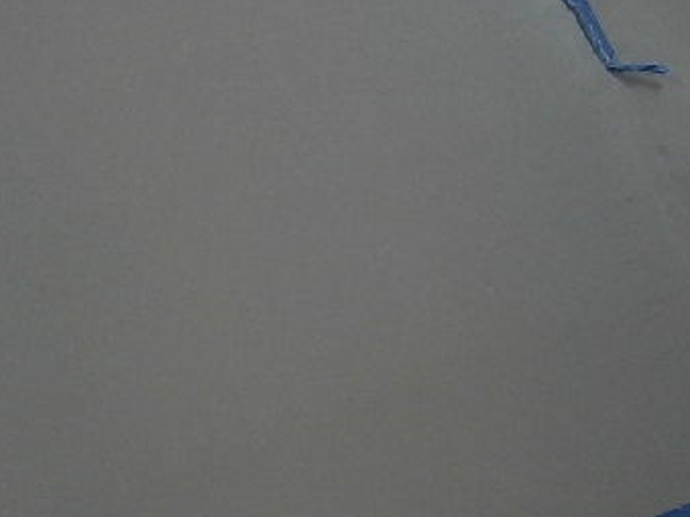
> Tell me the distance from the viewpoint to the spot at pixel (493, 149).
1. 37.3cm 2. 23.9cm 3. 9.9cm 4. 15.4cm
1
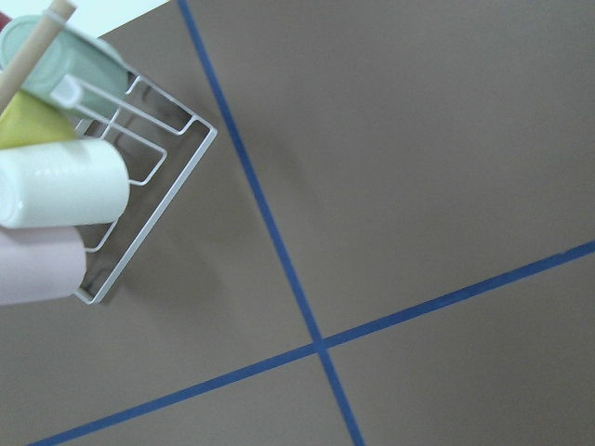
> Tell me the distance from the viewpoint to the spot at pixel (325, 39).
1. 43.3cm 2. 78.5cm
1
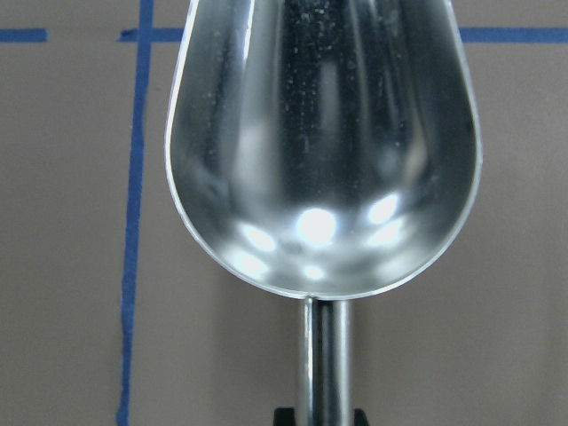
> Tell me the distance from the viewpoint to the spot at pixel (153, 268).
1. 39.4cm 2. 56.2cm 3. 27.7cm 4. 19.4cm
3
